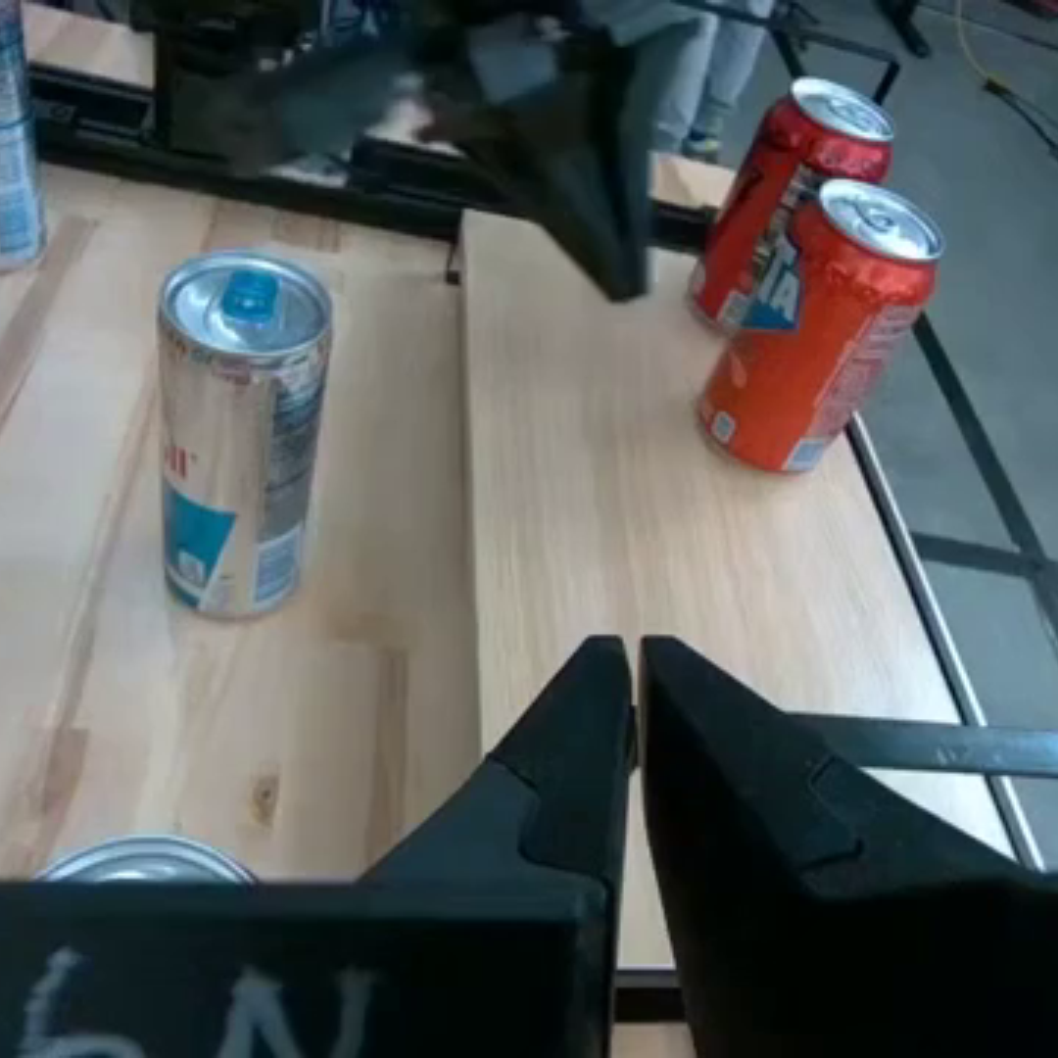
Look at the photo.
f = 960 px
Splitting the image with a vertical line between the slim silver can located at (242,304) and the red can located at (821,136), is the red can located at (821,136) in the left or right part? Right.
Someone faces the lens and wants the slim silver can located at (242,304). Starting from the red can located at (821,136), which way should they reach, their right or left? Right.
